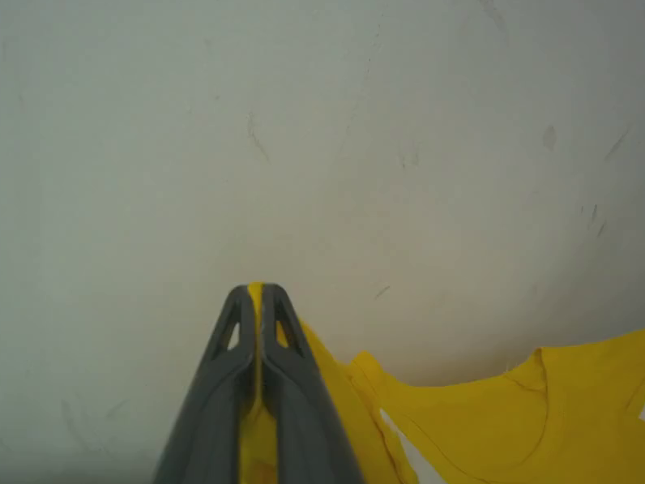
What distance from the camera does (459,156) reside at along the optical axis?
276 millimetres

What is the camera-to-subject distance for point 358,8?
8.68 inches

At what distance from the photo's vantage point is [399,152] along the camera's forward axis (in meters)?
0.26

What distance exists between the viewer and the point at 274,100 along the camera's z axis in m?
0.23

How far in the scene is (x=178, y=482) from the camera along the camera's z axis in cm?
5.4

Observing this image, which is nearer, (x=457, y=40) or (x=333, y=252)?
(x=457, y=40)

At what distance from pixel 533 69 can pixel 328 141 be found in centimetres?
14.1

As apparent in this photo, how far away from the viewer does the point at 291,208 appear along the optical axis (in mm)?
264

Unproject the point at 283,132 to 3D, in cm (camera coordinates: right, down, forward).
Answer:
(-2.4, -6.5, 23.9)

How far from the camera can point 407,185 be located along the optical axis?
276 mm

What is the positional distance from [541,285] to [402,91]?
0.21m

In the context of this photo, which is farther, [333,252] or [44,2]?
[333,252]

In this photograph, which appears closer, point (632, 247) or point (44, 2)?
point (44, 2)

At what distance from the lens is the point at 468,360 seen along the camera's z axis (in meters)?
0.38

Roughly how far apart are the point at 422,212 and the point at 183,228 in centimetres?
16.3

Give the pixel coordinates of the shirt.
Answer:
(565,445)

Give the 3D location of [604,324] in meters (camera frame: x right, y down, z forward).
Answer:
(0.256, 0.076, 0.397)

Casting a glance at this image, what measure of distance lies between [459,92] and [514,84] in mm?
40
